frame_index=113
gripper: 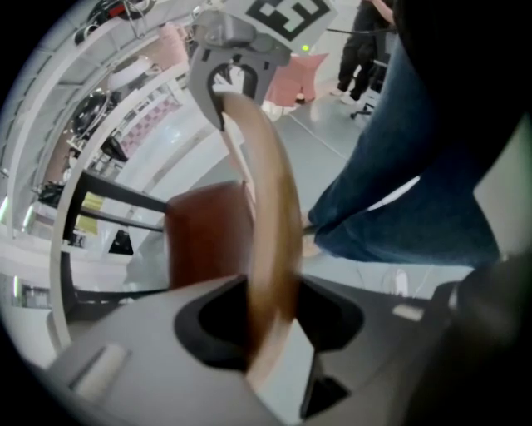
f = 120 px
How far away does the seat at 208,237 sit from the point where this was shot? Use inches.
Around 14.0 inches
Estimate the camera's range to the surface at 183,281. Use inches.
Around 13.1 inches
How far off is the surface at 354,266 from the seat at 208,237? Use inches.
Around 31.4 inches
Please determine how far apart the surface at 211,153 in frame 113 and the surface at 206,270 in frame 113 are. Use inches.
Around 49.4 inches
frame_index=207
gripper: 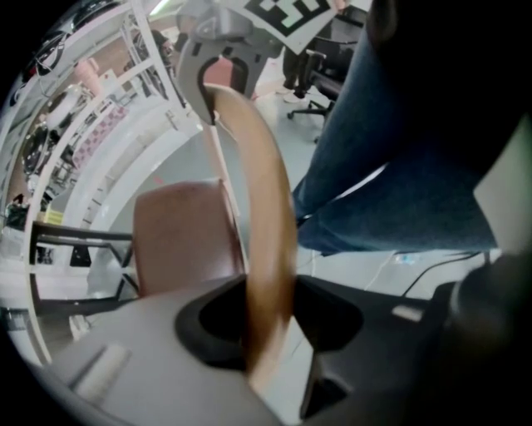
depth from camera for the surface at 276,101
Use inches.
Around 43.7 inches
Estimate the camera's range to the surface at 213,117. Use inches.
Around 5.0 inches
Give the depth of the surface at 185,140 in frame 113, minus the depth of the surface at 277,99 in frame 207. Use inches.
-17.4 inches
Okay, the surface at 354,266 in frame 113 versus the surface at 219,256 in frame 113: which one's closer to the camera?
The surface at 219,256 in frame 113
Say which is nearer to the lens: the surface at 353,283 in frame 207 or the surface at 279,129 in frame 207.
The surface at 353,283 in frame 207
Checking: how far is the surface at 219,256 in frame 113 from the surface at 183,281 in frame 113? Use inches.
Around 6.6 inches
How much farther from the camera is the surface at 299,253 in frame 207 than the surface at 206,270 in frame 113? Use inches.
15.3 inches
